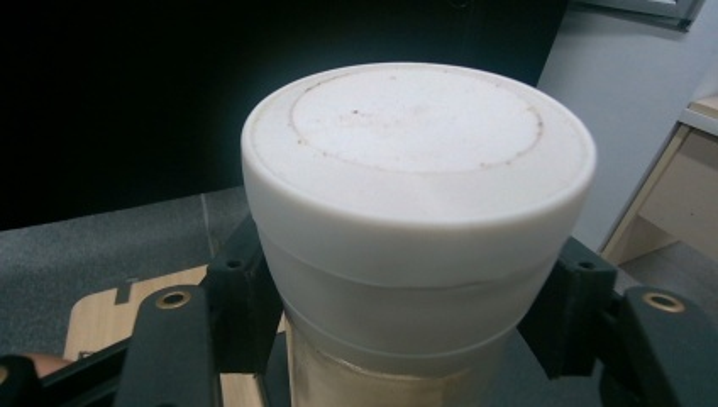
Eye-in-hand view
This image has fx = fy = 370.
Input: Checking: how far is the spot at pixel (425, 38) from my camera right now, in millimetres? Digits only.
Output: 1516
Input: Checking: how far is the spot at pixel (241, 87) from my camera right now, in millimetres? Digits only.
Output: 1355
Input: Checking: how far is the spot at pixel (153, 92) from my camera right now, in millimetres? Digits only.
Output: 1247
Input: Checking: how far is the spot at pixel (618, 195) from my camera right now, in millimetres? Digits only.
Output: 1524
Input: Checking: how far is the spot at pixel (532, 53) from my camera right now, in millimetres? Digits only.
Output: 1734
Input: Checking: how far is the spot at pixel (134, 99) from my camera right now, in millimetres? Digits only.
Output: 1237
